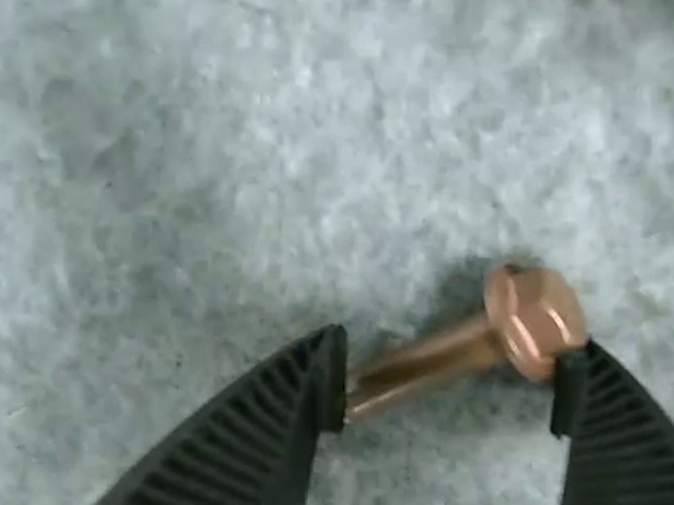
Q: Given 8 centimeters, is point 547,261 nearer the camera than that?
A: No.
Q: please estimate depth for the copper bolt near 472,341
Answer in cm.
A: About 10.9 centimeters.
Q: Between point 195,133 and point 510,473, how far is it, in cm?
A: About 8.9 centimeters.
